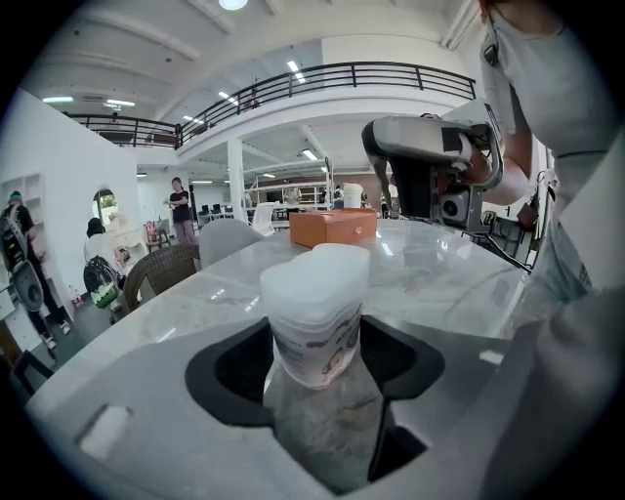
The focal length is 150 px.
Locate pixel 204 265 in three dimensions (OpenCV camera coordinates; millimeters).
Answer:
(-401, 69, 462)

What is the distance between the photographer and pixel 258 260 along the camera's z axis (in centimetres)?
30.1

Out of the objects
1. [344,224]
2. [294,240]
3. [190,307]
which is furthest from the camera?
[294,240]

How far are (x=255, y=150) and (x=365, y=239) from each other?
15.872 ft

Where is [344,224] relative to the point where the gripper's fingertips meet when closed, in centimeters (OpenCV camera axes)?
(5.9, -10.5, 22.9)

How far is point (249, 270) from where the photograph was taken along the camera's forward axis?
259 mm

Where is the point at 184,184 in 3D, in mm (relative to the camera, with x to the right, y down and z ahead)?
(-4695, -2232, 4033)

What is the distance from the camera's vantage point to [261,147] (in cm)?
387.3

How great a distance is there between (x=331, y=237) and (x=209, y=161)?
596.0 cm

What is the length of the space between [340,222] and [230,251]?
509 mm

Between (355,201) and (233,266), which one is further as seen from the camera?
(355,201)

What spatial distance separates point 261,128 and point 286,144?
1633 mm

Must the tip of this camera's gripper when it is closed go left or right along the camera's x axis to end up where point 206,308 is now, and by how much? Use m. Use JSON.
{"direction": "left", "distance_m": 0.145}

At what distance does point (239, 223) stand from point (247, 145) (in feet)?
13.679

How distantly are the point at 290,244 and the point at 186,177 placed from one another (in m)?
6.359

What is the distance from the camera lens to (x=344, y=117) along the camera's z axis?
6.878 ft

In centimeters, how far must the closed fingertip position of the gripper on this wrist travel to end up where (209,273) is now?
24.1

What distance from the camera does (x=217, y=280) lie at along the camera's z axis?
217mm

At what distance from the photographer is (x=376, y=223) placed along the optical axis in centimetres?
43.6

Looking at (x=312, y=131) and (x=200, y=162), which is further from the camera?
(x=200, y=162)

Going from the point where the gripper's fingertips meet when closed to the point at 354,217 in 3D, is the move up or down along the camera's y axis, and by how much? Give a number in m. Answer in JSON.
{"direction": "up", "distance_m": 0.127}

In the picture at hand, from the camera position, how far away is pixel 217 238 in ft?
1.802

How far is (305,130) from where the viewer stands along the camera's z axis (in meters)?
2.740

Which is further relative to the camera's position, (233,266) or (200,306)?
(233,266)

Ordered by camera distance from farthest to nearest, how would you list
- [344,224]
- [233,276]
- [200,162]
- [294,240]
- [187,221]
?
1. [200,162]
2. [187,221]
3. [294,240]
4. [344,224]
5. [233,276]

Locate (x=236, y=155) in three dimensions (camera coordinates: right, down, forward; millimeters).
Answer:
(-1691, -1956, 2680)

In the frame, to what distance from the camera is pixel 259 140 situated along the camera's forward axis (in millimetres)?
3311
